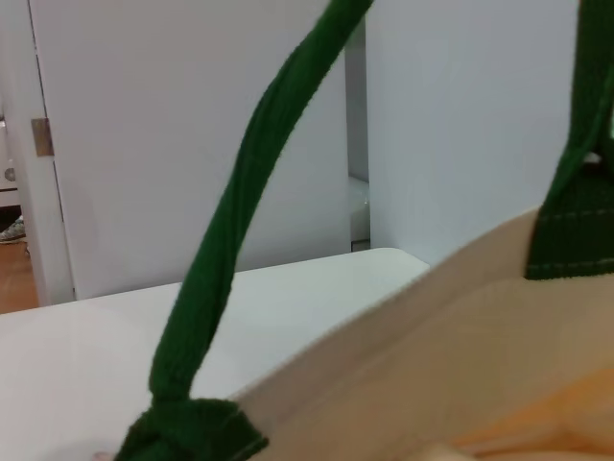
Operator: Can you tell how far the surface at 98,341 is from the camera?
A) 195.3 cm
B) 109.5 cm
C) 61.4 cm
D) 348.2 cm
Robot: C) 61.4 cm
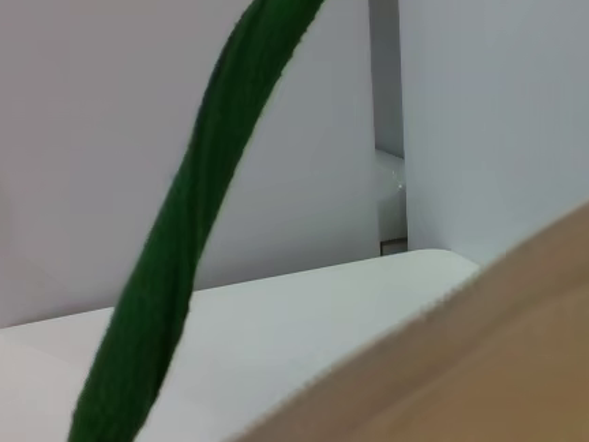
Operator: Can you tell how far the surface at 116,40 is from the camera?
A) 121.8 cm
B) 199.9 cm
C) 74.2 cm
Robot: C) 74.2 cm
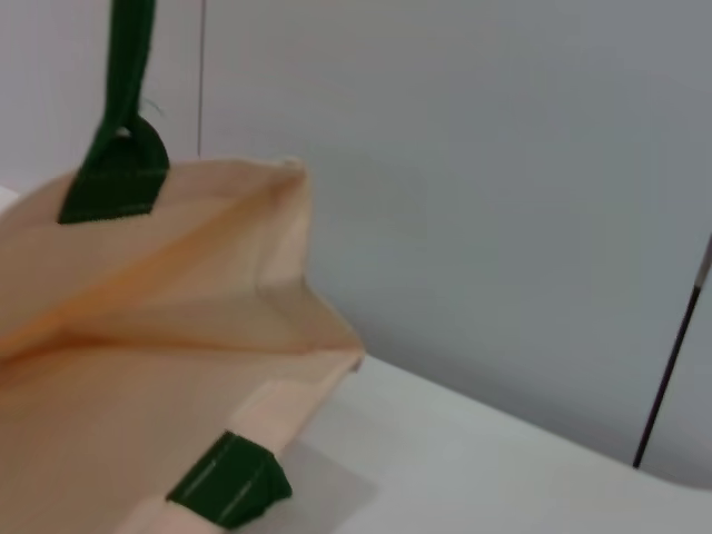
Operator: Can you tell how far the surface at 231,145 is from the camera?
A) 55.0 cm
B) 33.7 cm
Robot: A) 55.0 cm
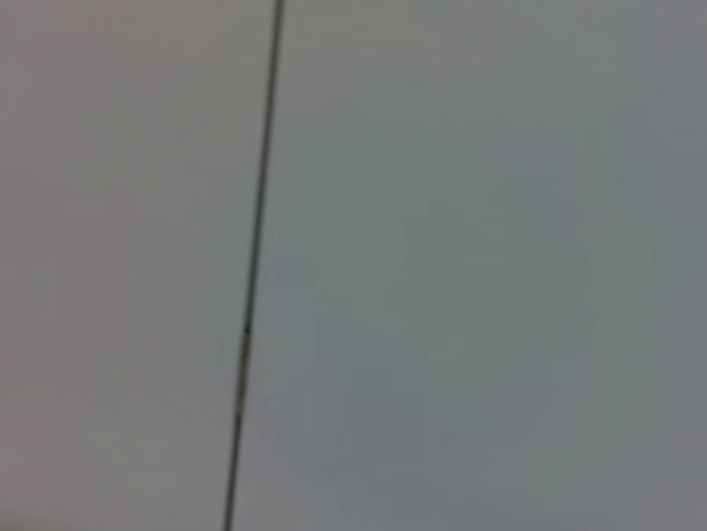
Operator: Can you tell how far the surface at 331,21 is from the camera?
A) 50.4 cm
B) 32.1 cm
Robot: B) 32.1 cm
